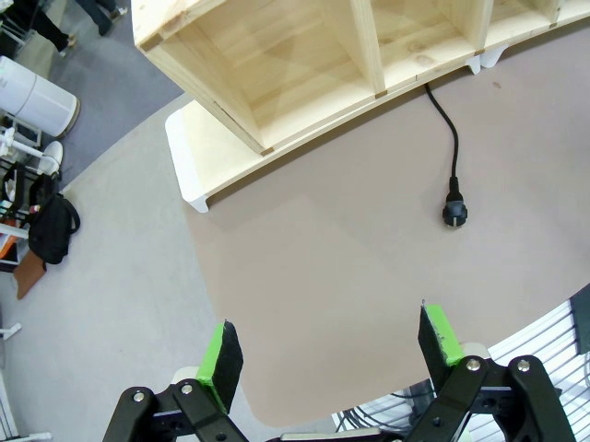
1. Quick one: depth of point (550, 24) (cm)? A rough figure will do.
The camera is 37cm from point (550, 24).
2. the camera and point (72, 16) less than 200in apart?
yes
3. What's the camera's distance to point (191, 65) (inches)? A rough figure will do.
Somewhere near 12in.
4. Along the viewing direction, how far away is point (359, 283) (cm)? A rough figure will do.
Looks like 48cm.
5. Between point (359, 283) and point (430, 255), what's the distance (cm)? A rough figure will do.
They're about 11cm apart.
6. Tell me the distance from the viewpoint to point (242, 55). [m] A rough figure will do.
0.51m from the camera.
